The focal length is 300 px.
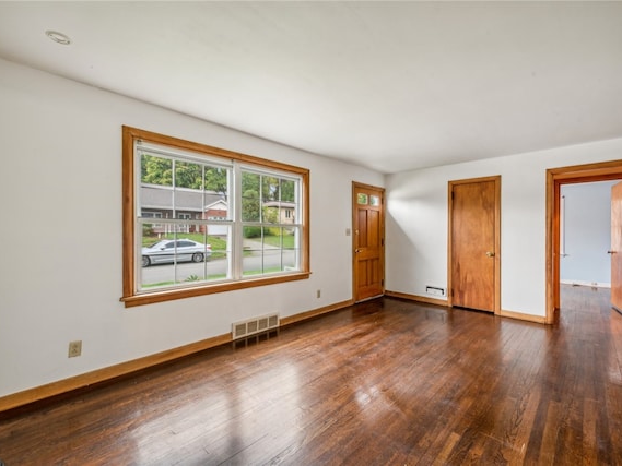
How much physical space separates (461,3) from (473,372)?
2696 mm

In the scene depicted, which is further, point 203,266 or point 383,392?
point 203,266

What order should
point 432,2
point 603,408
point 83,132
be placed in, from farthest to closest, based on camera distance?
point 83,132
point 603,408
point 432,2

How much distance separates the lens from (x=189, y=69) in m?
2.17

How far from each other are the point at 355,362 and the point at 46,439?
2214 mm

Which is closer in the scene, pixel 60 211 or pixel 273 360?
pixel 60 211

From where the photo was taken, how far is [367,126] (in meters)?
3.22

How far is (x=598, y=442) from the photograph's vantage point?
1.68m

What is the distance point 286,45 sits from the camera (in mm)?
1856

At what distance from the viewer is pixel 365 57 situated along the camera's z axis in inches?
77.3

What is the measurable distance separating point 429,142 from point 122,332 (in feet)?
12.8

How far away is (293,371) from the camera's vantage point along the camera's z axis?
2.62 meters

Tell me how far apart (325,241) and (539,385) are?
2978 mm

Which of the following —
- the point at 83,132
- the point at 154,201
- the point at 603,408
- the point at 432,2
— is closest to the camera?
the point at 432,2

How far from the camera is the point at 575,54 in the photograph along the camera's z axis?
6.12ft

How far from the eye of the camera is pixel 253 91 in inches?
97.1

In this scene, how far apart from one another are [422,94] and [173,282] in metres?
2.92

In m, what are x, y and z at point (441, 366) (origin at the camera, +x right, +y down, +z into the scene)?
(1.20, 1.22, 2.68)

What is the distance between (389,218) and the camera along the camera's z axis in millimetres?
5668

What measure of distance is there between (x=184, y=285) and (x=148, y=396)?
1.08m

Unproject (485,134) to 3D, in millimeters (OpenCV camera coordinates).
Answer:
(2048, -1150, 3405)

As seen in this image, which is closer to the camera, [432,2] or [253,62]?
[432,2]

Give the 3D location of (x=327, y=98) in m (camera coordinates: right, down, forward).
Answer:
(0.15, -1.17, 2.58)
